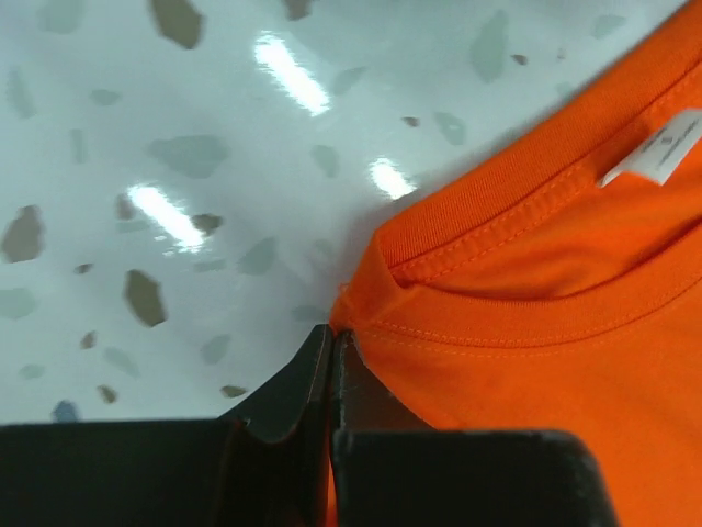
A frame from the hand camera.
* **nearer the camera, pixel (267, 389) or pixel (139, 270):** pixel (267, 389)
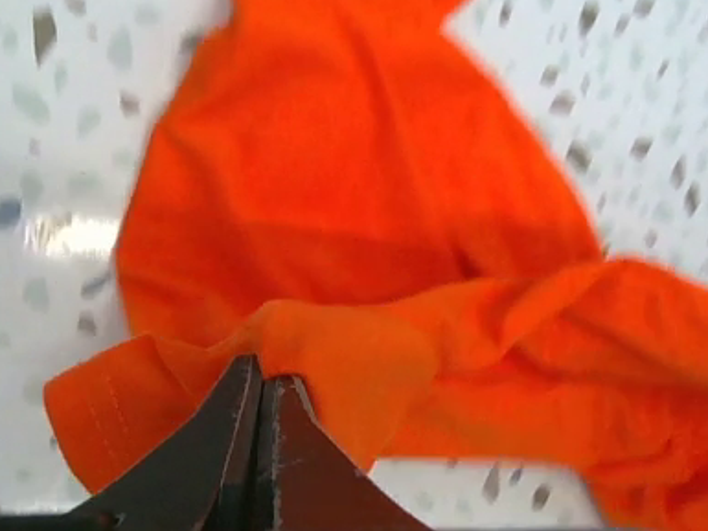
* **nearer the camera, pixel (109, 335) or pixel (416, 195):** pixel (109, 335)
